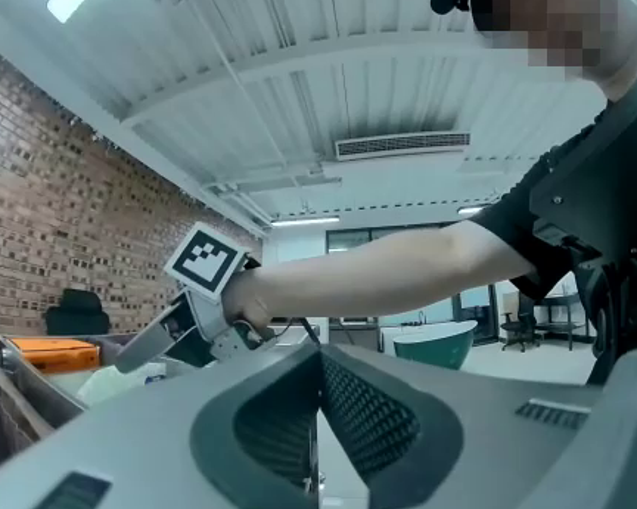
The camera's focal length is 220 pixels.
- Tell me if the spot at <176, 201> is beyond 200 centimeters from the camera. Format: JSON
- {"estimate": true}
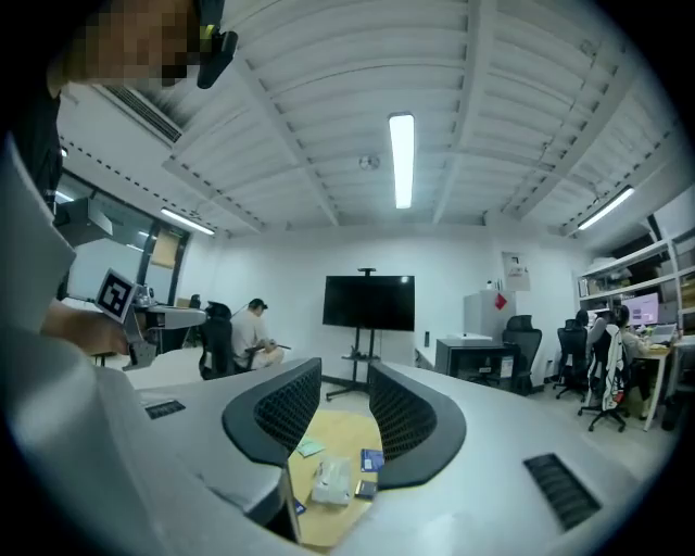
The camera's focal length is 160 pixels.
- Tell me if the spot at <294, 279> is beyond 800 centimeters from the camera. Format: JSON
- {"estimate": false}
